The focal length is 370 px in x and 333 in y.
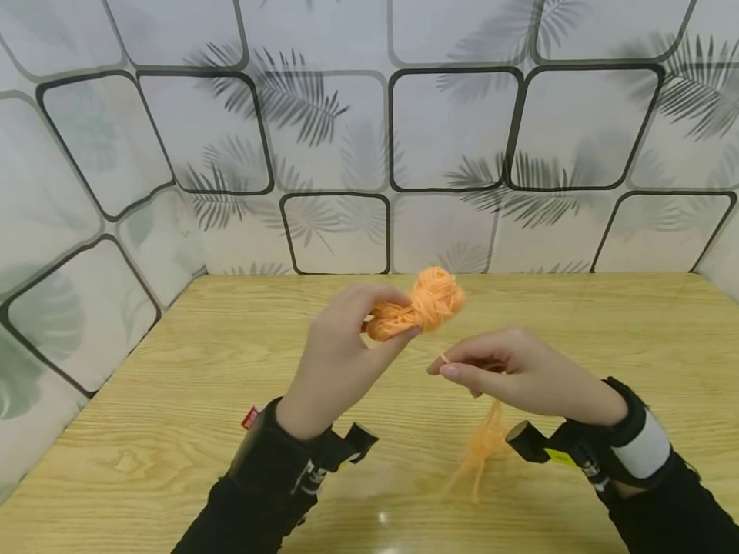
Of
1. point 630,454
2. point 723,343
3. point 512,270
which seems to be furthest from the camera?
point 512,270

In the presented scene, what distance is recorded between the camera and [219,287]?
727 mm

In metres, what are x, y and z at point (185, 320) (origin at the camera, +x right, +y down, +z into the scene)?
(-0.317, 0.084, 0.649)

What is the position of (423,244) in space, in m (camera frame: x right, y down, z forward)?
(0.103, -0.067, 0.697)

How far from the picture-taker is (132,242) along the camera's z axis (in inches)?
23.33

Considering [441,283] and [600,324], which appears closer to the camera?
[441,283]

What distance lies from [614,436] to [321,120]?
0.556 meters

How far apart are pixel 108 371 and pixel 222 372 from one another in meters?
0.160

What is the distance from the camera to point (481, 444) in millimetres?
368

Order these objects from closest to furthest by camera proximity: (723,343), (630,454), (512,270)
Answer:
1. (630,454)
2. (723,343)
3. (512,270)

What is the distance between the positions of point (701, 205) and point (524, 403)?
619 millimetres

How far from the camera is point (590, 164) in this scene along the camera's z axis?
23.10 inches

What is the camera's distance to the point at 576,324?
1.931ft

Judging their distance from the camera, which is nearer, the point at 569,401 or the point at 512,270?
the point at 569,401

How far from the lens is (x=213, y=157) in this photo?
60.1cm

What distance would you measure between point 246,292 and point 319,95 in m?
0.401

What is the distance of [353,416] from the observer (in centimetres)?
47.8

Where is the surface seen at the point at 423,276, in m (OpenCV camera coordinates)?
(0.048, 0.000, 0.325)

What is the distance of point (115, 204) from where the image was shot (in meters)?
0.558

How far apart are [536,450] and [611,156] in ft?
1.732

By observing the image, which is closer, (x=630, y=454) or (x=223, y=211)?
(x=630, y=454)

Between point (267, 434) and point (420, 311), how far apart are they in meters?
0.149

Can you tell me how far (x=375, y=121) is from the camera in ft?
1.842
